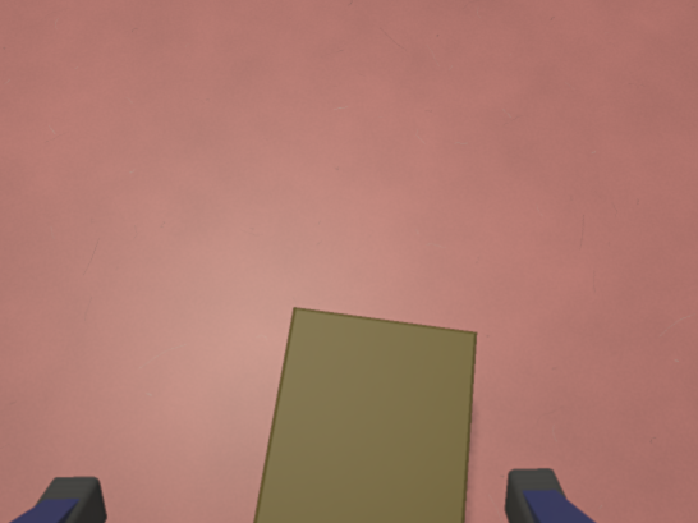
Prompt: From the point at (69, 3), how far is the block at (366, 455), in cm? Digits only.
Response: 19.9

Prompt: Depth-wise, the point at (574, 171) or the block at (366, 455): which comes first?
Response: block at (366, 455)

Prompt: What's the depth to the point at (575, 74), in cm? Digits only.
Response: 21.3

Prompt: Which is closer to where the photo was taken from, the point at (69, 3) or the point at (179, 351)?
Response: point at (179, 351)

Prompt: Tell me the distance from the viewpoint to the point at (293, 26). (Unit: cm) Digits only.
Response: 21.9

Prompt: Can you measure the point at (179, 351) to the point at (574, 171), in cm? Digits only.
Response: 13.9

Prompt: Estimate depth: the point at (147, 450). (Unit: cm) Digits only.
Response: 16.1

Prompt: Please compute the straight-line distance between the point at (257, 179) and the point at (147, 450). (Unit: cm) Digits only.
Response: 8.9

